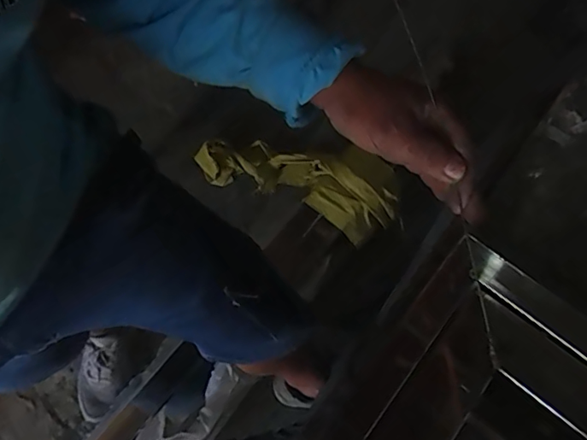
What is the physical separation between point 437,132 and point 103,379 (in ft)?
3.068

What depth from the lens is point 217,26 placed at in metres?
0.370

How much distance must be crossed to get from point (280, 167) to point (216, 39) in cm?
81.3

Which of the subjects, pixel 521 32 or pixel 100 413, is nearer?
pixel 100 413

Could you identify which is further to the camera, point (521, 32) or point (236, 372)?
point (521, 32)

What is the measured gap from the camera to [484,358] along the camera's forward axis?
337 mm

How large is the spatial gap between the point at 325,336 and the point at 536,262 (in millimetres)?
553

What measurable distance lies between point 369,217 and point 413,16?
2.693 ft

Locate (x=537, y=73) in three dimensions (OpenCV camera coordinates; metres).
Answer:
(0.686, -0.413, 1.352)

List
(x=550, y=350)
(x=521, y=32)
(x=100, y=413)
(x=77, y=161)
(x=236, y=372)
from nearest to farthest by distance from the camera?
(x=550, y=350) → (x=77, y=161) → (x=236, y=372) → (x=100, y=413) → (x=521, y=32)

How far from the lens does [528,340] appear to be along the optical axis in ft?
1.113

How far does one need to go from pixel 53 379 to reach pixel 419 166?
104.0cm

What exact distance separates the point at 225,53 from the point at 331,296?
79.0 cm

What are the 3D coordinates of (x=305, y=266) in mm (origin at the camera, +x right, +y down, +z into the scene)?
(29, 103, 1130)

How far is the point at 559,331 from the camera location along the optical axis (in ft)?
1.116

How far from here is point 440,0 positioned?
142.4cm

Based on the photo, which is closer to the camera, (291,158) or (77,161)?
(77,161)

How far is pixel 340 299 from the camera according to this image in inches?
42.85

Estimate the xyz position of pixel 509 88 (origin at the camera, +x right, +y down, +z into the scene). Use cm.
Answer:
(62.9, -38.3, 140.6)

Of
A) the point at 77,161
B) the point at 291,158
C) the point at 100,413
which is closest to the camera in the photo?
the point at 77,161

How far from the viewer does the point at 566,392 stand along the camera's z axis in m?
0.326

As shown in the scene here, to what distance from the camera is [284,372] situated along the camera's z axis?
84.1 cm

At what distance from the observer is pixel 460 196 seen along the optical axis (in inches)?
13.87
